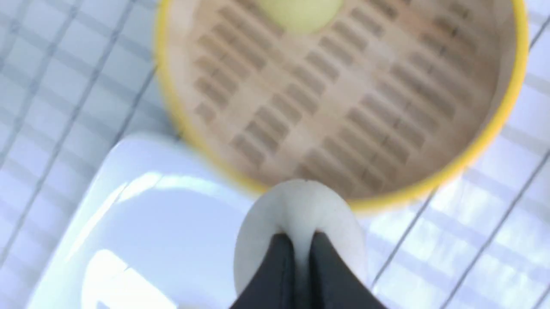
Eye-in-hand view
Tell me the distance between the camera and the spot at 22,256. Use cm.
The camera is 35.9cm from the spot at 22,256.
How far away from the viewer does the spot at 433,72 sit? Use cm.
Depth: 25.2cm.
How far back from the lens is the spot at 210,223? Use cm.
The depth is 30.6cm.
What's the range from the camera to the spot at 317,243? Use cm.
The camera is 10.5cm from the spot at 317,243.
